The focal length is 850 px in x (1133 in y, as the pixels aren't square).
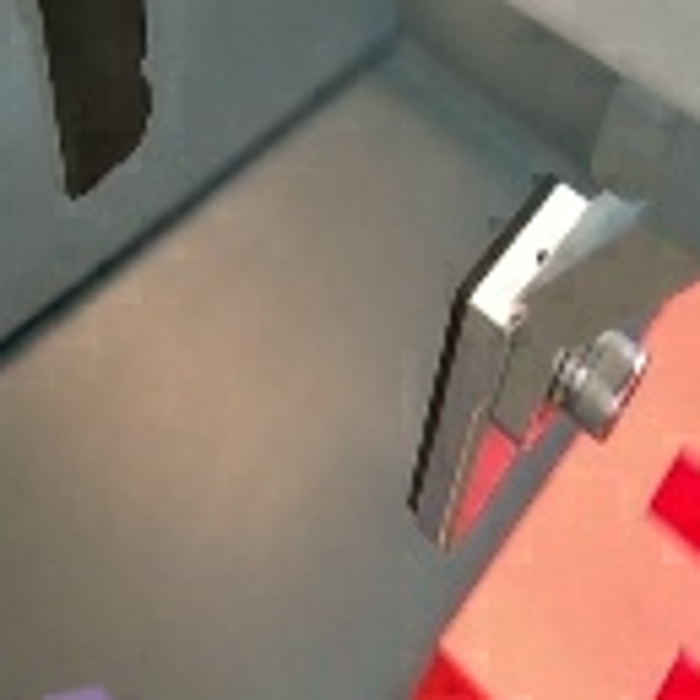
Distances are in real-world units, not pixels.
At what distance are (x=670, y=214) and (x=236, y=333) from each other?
1.098ft

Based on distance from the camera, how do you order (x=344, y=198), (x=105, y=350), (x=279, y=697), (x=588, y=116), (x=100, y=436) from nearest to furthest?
(x=279, y=697)
(x=100, y=436)
(x=105, y=350)
(x=344, y=198)
(x=588, y=116)

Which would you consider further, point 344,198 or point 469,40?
point 469,40

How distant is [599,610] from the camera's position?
0.317 m

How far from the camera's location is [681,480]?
374 mm

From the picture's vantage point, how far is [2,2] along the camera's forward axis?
1.282ft

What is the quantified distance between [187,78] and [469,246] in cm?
16.9

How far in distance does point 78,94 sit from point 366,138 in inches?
15.09

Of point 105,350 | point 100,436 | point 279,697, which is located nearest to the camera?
point 279,697

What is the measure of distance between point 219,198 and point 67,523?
17.8 centimetres

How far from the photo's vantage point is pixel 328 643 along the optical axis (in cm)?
34.3

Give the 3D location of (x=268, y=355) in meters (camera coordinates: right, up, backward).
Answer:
(-0.041, -0.002, -0.417)

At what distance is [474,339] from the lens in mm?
116

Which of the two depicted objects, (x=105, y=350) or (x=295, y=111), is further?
(x=295, y=111)

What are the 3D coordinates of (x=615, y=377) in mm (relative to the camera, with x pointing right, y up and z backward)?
(35, -3, -120)

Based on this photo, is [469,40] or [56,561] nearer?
[56,561]

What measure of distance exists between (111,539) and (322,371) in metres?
0.126

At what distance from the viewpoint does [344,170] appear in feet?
1.650

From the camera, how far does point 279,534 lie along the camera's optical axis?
1.197ft

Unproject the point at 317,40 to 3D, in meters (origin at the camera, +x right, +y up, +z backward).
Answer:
(-0.022, 0.139, -0.530)

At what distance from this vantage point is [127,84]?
6.19 inches

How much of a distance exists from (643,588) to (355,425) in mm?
138

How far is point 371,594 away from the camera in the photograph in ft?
1.183
